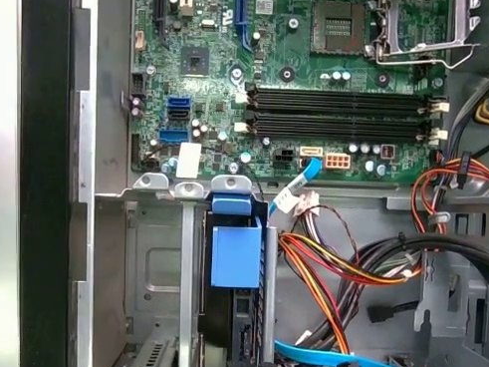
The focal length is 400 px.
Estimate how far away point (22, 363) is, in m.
0.154
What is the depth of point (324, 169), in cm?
30.9
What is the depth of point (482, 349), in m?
0.320
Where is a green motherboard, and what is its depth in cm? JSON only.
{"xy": [287, 44], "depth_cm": 30.3}
